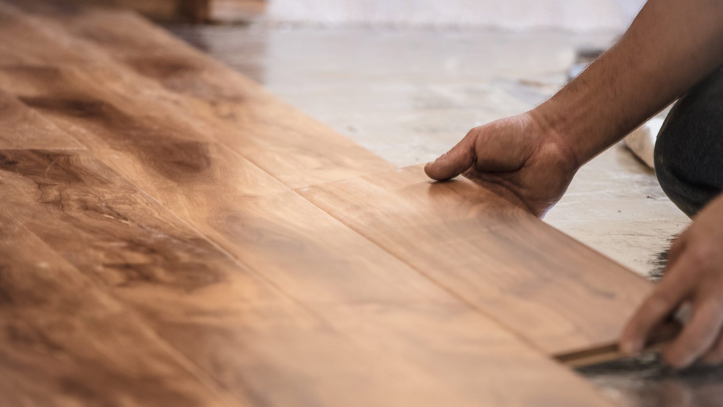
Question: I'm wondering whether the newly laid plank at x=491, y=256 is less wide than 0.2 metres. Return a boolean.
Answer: True

